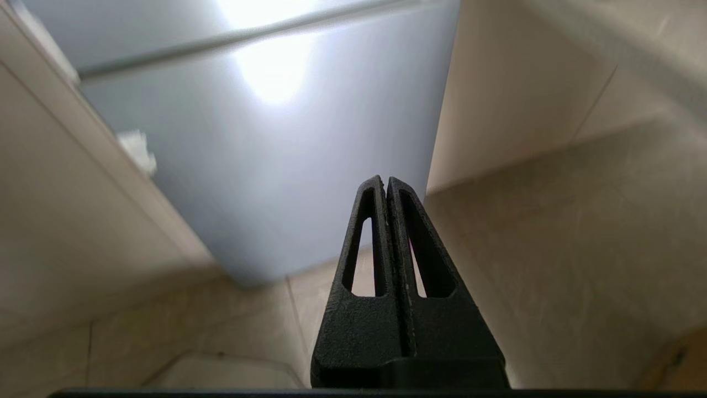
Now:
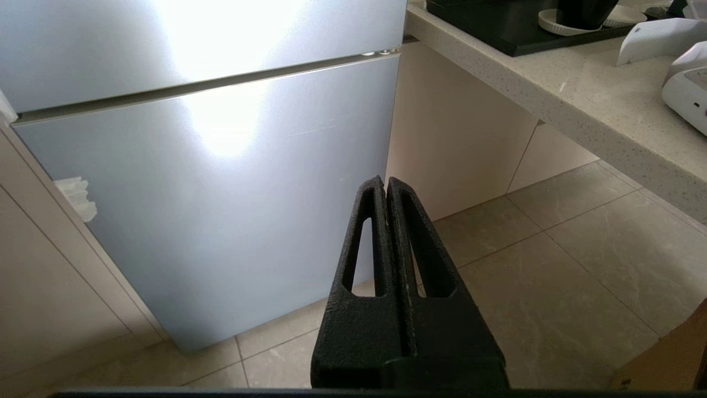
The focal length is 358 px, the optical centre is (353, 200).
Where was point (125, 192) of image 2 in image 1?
[180, 145]
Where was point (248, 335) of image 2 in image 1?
[298, 275]
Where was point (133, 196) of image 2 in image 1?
[189, 149]
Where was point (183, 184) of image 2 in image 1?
[234, 137]
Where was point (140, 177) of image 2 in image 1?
[194, 131]
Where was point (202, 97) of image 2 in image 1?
[249, 47]
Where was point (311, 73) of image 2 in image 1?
[363, 16]
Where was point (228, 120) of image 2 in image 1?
[276, 71]
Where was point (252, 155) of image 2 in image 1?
[301, 106]
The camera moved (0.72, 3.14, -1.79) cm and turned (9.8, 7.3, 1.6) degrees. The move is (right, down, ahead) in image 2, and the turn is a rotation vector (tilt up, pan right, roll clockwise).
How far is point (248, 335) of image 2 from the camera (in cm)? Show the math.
Same point in image 1: (298, 275)
Lens distortion: small
Corrected for the turn = (298, 275) rotated by (-9.8, -7.3, -1.6) degrees = (249, 348)
Shift in y = 348 - 335 = 13 px
Pixels from centre = 348 - 200 = 148 px
Depth = (focal length * move down - pixels from centre * move ahead) / shift = (358 * 3.14 - 148 * (-1.79)) / 13 = (1124.12 - (-264.92)) / 13 = 1389.04 / 13 = 106.8 cm
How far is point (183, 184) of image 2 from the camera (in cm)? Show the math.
Same point in image 1: (234, 137)
Lens distortion: small
Corrected for the turn = (234, 137) rotated by (-9.8, -7.3, -1.6) degrees = (182, 201)
Shift in y = 201 - 184 = 17 px
Pixels from centre = 201 - 200 = 1 px
Depth = (focal length * move down - pixels from centre * move ahead) / shift = (358 * 3.14 - 1 * (-1.79)) / 17 = (1124.12 - (-1.79)) / 17 = 1125.91 / 17 = 66.2 cm
